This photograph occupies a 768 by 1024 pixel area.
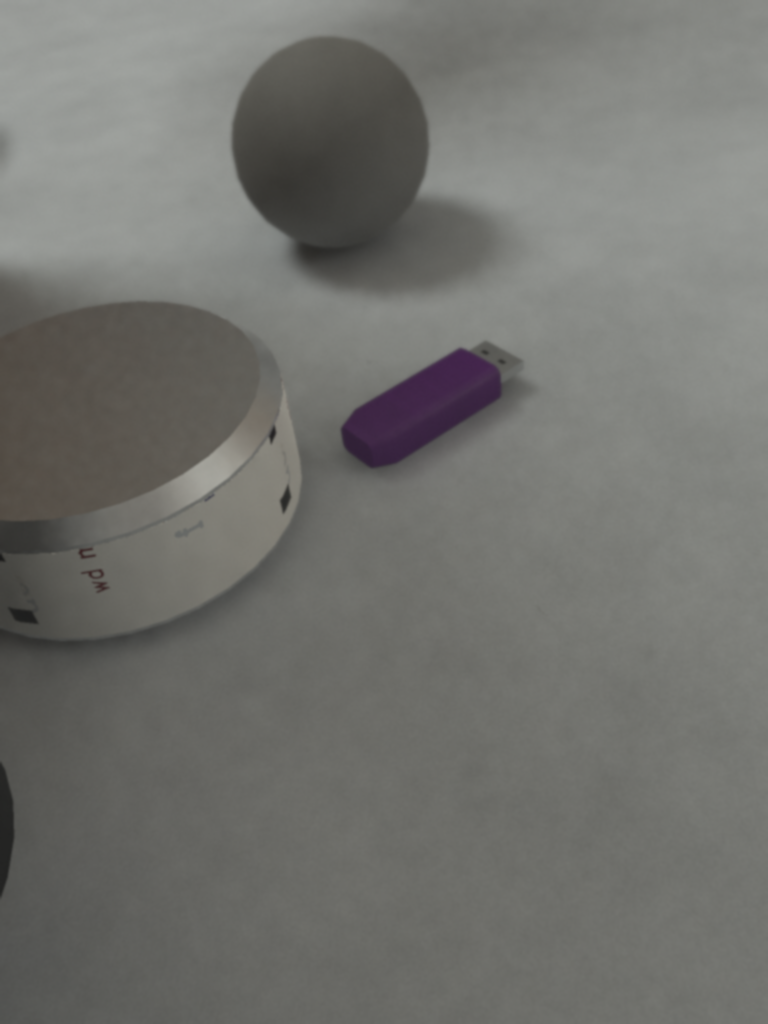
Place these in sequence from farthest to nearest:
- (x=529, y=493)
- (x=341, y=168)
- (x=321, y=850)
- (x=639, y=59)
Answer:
1. (x=639, y=59)
2. (x=341, y=168)
3. (x=529, y=493)
4. (x=321, y=850)

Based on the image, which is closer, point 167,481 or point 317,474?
point 167,481

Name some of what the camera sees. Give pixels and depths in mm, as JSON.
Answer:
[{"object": "ball", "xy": [330, 141], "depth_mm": 279}]

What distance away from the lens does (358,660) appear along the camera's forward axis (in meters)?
0.200

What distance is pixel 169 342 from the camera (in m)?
0.228

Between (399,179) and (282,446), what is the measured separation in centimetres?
11.7

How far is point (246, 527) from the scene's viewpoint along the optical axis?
0.208 metres

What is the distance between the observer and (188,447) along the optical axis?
7.83 inches

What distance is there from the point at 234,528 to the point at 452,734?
2.41 inches

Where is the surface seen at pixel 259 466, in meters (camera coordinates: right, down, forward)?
(-0.026, -0.009, 0.205)

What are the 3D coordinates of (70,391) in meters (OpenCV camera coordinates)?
(-0.069, -0.026, 0.218)

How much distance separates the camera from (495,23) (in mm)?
461

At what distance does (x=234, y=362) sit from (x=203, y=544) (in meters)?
0.044

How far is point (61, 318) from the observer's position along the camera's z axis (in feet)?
0.790

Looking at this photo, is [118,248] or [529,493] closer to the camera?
[529,493]

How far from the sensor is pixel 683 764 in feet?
0.576

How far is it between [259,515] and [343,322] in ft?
0.325

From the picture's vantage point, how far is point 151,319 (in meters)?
0.236
